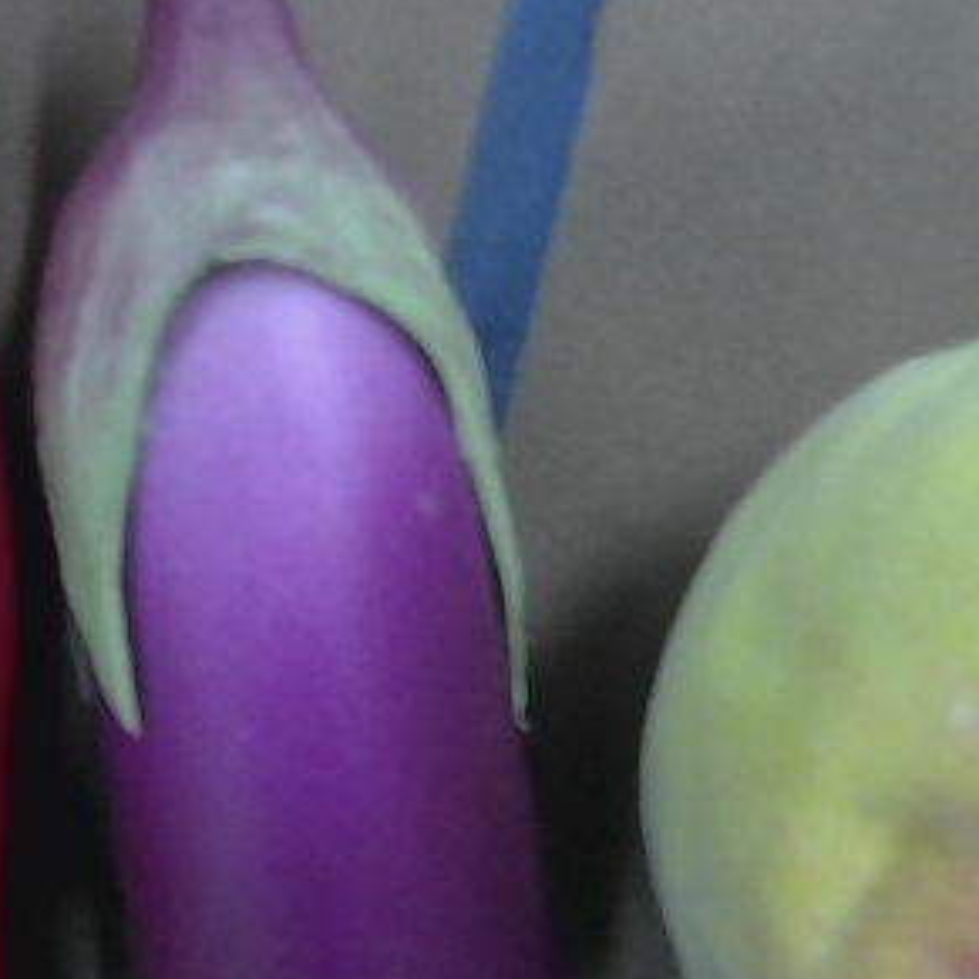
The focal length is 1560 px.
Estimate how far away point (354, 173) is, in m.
0.121
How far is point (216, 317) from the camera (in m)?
0.116
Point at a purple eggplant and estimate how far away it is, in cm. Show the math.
Pixel: (264, 415)
Edge pixels: (80, 628), (511, 557)
Apparent size = √((511 − 80)² + (628 − 557)²) = 437 px
Physical size ≈ 3.5 cm
Distance from the camera = focal length × physical size / apparent size = 1560 × 3.5 / 437 = 12.5 cm
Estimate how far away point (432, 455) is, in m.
0.119
